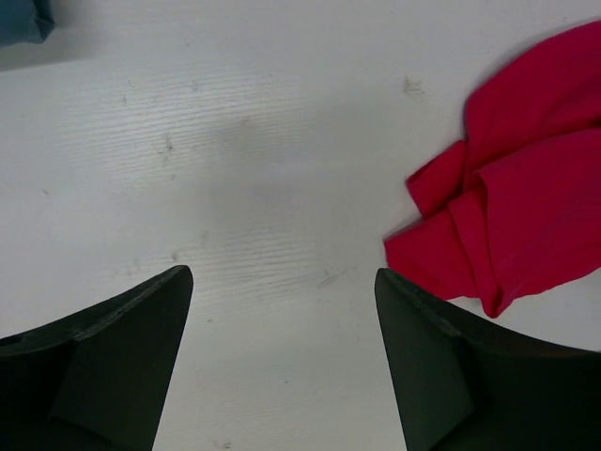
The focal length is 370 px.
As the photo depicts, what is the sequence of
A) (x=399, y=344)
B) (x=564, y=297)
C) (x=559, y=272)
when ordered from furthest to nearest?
1. (x=564, y=297)
2. (x=559, y=272)
3. (x=399, y=344)

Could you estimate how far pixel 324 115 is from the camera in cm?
28.4

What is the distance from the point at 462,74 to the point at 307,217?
0.556ft

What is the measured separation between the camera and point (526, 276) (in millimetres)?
306

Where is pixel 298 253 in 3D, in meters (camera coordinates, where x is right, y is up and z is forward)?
(0.001, -0.018, 0.308)

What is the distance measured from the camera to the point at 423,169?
304mm

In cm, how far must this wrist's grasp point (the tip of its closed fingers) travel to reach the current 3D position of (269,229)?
15.2

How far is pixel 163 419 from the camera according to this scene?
327 mm

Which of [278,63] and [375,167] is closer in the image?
[278,63]

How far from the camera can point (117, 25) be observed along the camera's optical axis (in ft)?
0.813

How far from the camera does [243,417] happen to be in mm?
340

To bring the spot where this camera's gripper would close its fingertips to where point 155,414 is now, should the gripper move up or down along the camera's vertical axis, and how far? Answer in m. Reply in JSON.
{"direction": "down", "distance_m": 0.040}

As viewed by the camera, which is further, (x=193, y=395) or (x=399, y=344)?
(x=193, y=395)

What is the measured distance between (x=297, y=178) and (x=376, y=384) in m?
0.214

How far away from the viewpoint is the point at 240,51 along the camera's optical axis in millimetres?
264

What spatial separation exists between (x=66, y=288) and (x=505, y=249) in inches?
13.66

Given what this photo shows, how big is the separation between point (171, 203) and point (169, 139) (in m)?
0.048

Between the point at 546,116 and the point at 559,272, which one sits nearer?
the point at 546,116

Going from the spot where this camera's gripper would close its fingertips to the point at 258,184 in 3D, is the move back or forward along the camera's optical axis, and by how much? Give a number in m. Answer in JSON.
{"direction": "forward", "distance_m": 0.140}

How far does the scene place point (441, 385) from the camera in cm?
8.5

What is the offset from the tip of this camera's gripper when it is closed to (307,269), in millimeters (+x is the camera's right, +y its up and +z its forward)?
(15, -15, 164)

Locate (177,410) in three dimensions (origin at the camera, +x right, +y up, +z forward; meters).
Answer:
(-0.107, -0.161, 0.327)

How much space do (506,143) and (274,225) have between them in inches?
7.73

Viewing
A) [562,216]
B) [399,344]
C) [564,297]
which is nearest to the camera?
[399,344]

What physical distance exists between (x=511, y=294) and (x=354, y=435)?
0.204 meters

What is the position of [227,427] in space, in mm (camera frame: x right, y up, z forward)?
(-64, -182, 340)

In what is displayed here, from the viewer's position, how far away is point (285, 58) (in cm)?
26.9
